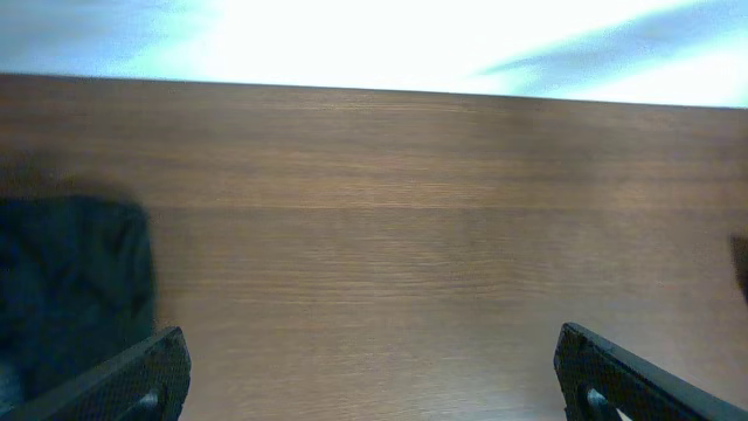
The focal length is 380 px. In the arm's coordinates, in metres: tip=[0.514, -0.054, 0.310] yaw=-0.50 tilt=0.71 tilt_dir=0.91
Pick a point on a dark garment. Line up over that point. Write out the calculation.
Dark garment: at (76, 264)
Going straight down, the gripper lands at: (331, 314)
Gap right in the image ≈ -0.222 m
Gap up in the image ≈ 0.039 m
Image right, in the arm's axes = (cos(yaw), sin(yaw)) = (cos(-0.50), sin(-0.50)) = (0.878, -0.479)
Image up, in the arm's axes = (-sin(yaw), cos(yaw)) = (0.479, 0.878)
Move = gap right × image right + gap up × image up = -0.222 × (0.878, -0.479) + 0.039 × (0.479, 0.878) = (-0.176, 0.141) m
New position = tip + move = (0.514, -0.054) + (-0.176, 0.141) = (0.338, 0.087) m
Length of the move = √((-0.176)² + 0.141²) = 0.226 m
Lined up before moving (within 0.02 m)? 0.226 ≥ 0.02, so no
